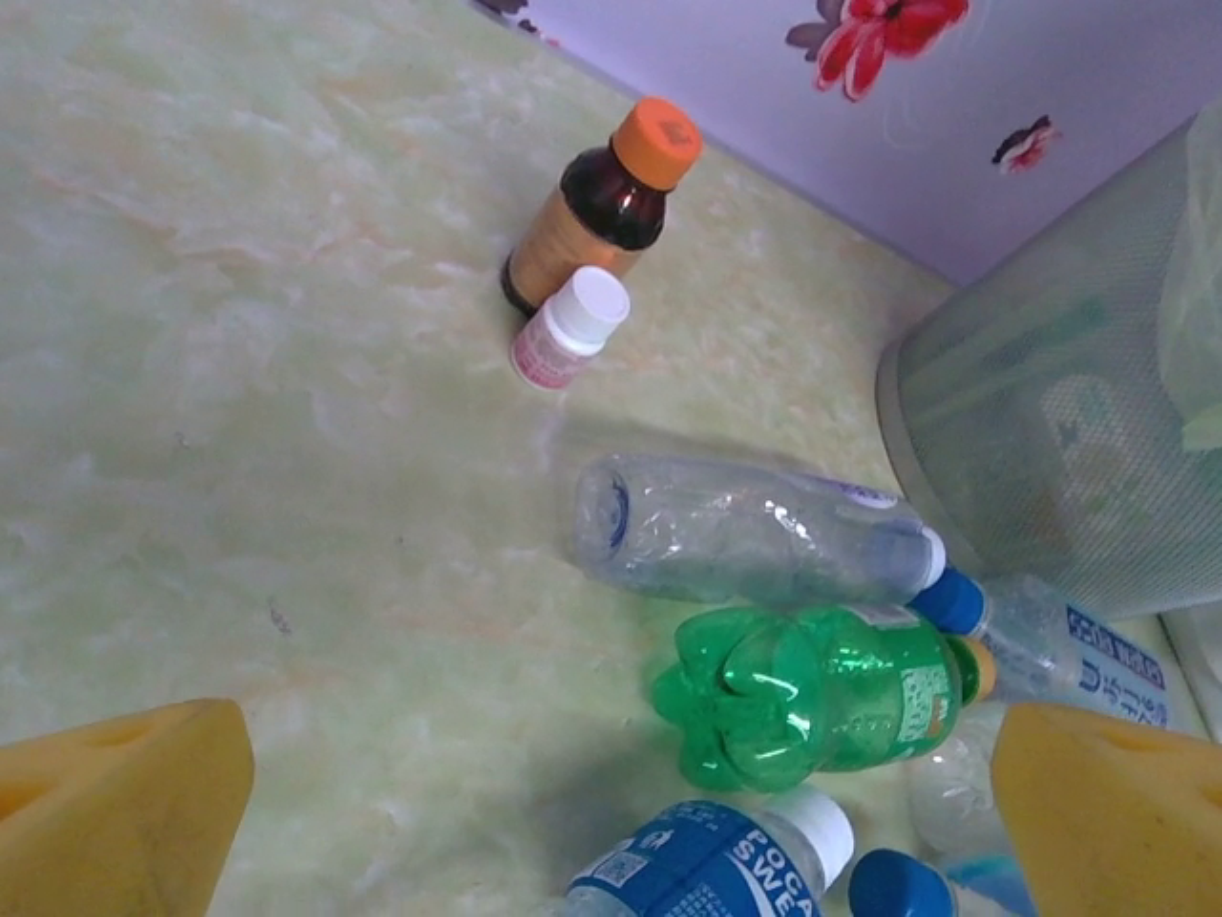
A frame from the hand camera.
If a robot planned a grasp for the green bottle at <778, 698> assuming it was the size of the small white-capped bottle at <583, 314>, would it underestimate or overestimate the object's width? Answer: underestimate
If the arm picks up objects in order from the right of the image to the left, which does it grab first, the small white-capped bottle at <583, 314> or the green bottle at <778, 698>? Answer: the green bottle
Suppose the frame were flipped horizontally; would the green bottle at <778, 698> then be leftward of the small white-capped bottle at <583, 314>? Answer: yes
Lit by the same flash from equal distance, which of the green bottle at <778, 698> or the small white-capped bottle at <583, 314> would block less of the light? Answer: the small white-capped bottle
